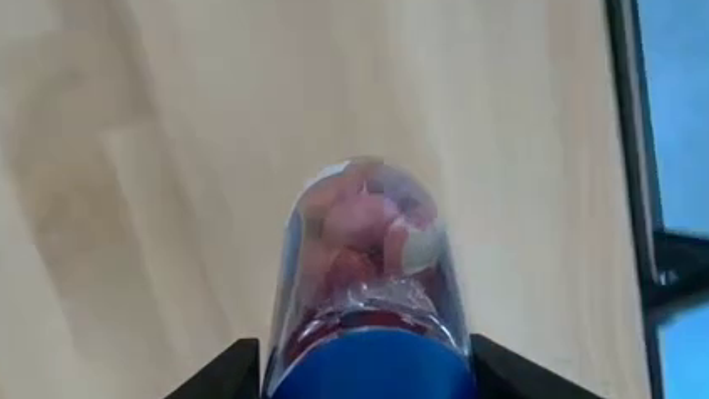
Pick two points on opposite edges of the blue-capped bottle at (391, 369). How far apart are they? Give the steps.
True size ≈ 3.3 cm
Endpoints: (267, 369), (470, 369)
Size in the image = 470 − 267 = 203 px
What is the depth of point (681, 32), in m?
1.08
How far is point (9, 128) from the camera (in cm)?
24.6
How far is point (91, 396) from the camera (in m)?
0.27
